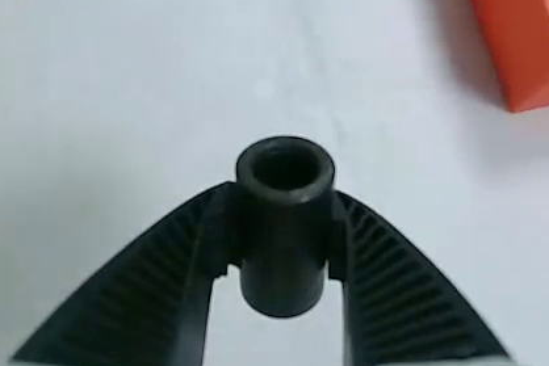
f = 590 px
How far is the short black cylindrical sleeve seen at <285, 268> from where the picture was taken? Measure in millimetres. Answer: 129 millimetres.
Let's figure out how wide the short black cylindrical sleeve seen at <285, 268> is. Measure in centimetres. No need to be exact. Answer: 2 centimetres.
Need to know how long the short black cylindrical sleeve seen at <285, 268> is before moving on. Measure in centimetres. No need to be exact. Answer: 4 centimetres.
